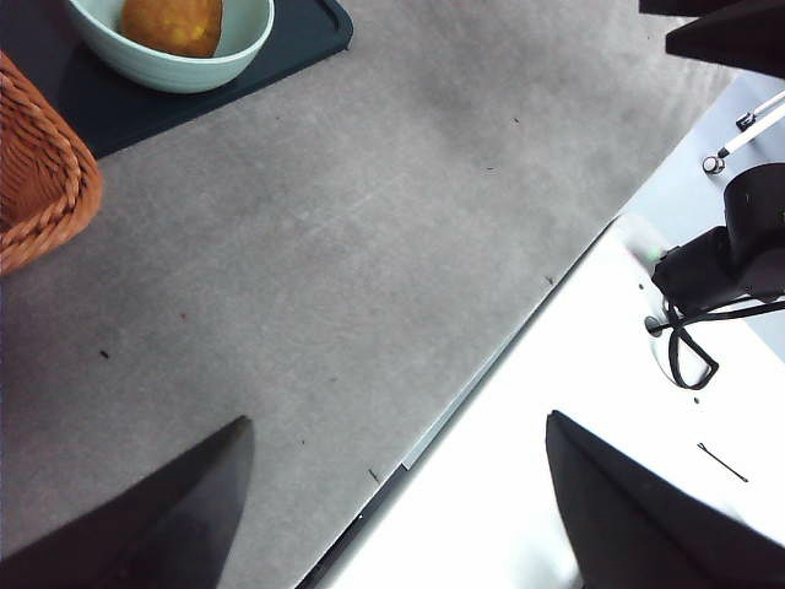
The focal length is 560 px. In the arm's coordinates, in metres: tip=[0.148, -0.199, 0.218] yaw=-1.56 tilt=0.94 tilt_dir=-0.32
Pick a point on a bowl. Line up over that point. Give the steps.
Bowl: pixel (247, 25)
Where the gripper would land: (248, 532)
Gap right in the image: about -0.049 m
Gap up in the image: about 0.297 m
Image right, in the arm's axes = (cos(yaw), sin(yaw)) = (cos(-1.56), sin(-1.56)) = (0.011, -1.000)
Image up, in the arm's axes = (-sin(yaw), cos(yaw)) = (1.000, 0.011)
Move = gap right * image right + gap up * image up = -0.049 * (0.011, -1.000) + 0.297 * (1.000, 0.011) = (0.296, 0.052) m
Target = tip + move = (0.148, -0.199) + (0.296, 0.052) = (0.444, -0.147) m
Length of the move = sqrt(0.296^2 + 0.052^2) = 0.301 m
Lined up before moving (within 0.02 m)? 0.301 >= 0.02, so no
